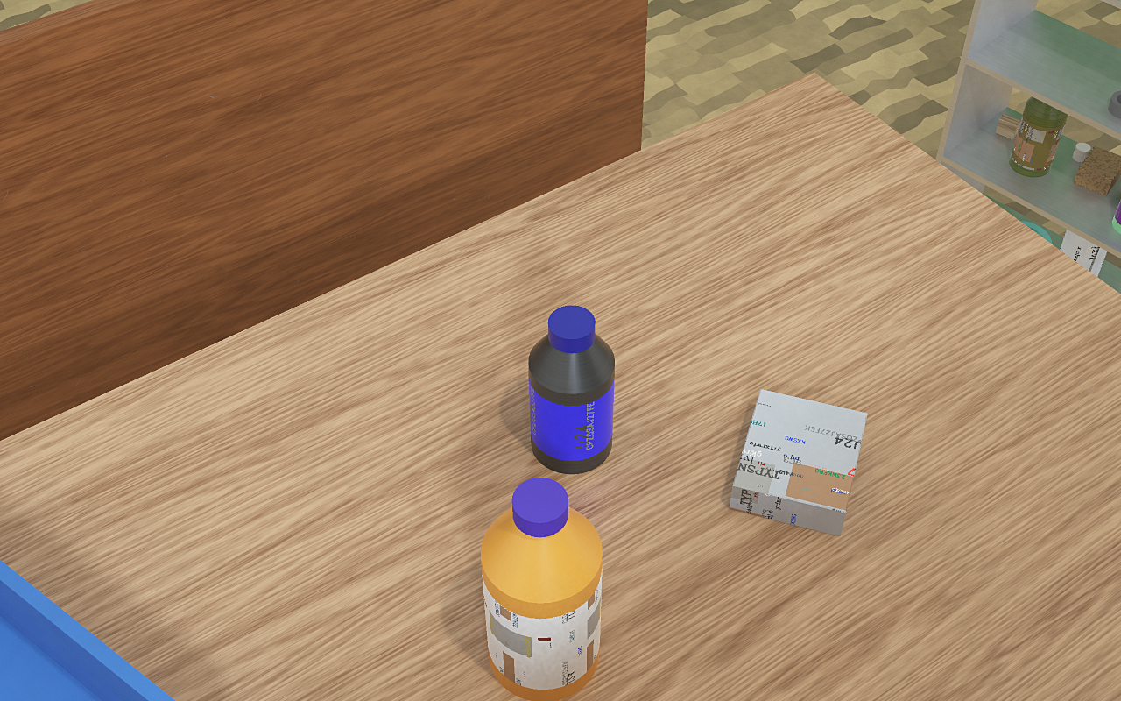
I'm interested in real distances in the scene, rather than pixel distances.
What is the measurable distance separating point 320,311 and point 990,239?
531 millimetres

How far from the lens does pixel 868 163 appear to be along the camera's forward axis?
45.79 inches

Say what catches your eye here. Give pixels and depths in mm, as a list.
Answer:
- box [799, 462]: 911 mm

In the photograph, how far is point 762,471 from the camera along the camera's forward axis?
0.91 m

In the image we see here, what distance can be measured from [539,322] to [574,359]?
0.17 m

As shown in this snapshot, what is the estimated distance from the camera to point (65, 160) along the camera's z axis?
1161 millimetres

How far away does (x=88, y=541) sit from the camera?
903 millimetres

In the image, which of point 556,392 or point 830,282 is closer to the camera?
point 556,392

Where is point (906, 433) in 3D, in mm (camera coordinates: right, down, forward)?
(242, 58, 962)

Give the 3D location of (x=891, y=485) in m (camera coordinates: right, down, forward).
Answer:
(0.224, 0.092, 0.931)

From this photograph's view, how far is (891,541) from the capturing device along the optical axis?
0.90 m

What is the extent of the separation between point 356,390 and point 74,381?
453mm

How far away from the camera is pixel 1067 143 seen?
232.6cm

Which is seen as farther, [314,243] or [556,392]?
[314,243]

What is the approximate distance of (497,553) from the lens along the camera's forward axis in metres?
0.75

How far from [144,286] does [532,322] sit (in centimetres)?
45.1

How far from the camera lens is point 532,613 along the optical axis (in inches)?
29.59

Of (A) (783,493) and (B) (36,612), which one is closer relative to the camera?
(B) (36,612)
